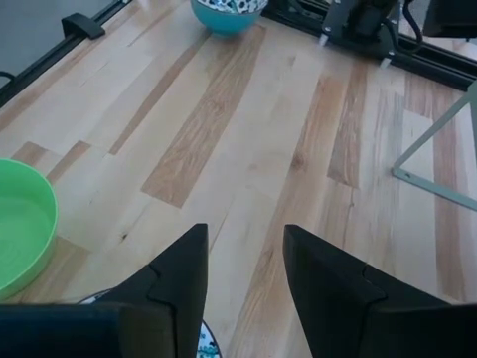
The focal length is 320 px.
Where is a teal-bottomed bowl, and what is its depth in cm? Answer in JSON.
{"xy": [228, 24], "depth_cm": 45.5}
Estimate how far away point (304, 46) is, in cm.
52.2
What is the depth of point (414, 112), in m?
0.471
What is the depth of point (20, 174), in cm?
27.2
